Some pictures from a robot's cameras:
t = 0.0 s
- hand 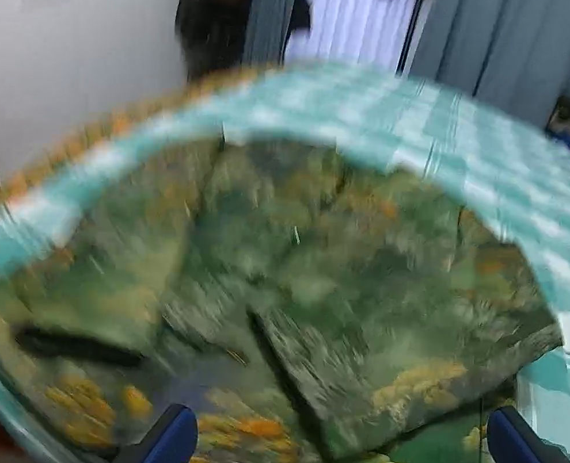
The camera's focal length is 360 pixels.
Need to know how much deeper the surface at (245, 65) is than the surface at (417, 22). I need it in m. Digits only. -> 0.41
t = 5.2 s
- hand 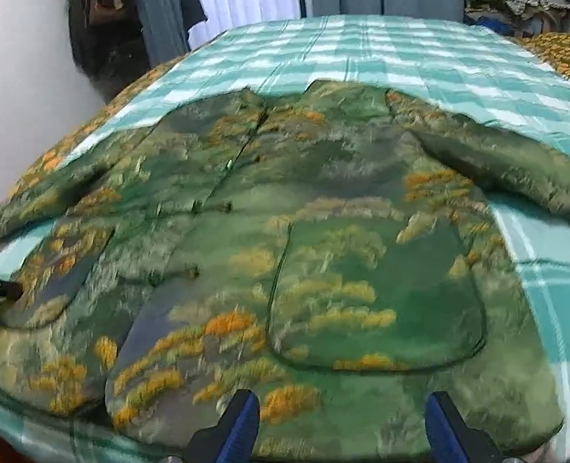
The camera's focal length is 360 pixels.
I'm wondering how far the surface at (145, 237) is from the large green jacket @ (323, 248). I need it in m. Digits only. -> 0.18
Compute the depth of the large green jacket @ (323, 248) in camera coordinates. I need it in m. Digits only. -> 0.27
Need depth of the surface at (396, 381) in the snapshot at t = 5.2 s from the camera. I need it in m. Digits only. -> 0.17
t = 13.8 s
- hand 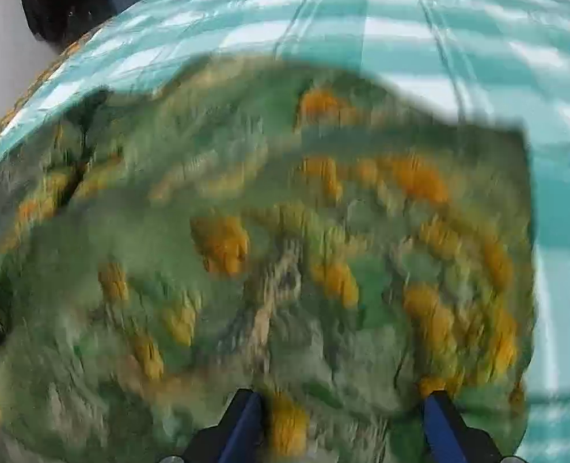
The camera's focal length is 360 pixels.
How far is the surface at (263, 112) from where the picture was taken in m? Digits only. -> 0.20
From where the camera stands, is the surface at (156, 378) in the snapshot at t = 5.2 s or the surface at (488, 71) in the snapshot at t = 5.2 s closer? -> surface at (156, 378) in the snapshot at t = 5.2 s
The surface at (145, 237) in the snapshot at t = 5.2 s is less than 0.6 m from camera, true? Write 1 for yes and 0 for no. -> 1
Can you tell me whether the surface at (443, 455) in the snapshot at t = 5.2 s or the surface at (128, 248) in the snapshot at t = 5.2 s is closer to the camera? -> surface at (443, 455) in the snapshot at t = 5.2 s
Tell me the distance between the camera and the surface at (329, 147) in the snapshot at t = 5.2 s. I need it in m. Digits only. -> 0.41
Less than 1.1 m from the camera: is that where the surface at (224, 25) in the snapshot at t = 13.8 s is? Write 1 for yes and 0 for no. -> 1
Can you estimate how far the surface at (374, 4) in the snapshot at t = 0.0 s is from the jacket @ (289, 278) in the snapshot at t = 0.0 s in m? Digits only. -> 3.72
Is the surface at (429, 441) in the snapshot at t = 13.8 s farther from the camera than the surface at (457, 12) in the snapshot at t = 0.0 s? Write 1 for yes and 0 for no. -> 0
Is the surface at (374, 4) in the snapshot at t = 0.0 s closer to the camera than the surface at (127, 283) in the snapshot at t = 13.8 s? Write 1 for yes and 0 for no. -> 0
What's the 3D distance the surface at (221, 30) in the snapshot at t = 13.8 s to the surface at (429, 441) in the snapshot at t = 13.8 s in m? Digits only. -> 0.52
